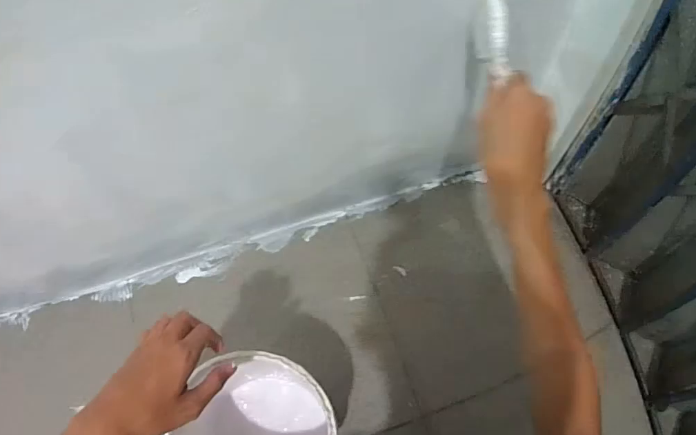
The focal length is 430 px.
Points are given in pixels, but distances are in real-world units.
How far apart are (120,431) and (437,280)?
0.54m

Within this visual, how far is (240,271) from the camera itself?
26.87 inches

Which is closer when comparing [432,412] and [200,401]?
[200,401]

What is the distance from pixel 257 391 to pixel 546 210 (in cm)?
45.9

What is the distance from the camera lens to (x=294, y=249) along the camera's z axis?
70.2 cm

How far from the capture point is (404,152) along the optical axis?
659mm

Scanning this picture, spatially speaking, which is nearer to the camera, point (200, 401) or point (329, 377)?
point (200, 401)

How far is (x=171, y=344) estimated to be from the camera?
30.5cm

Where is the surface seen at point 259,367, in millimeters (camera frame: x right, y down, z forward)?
(-123, 214, 572)

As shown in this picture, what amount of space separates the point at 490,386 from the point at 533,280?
0.35m

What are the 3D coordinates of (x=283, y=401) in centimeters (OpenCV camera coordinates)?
(-8.8, 26.3, 56.3)

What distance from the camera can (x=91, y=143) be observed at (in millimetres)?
445

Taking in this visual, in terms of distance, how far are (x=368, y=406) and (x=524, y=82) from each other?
48.3 centimetres

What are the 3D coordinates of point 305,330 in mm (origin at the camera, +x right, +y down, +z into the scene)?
(-63, 174, 639)

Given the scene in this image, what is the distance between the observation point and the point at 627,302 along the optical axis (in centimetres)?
67.7

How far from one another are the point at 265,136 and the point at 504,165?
0.31m

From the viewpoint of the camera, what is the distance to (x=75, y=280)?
0.60m

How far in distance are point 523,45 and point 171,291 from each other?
0.68 metres

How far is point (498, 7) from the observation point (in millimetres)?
374

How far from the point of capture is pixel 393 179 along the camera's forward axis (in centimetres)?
73.6
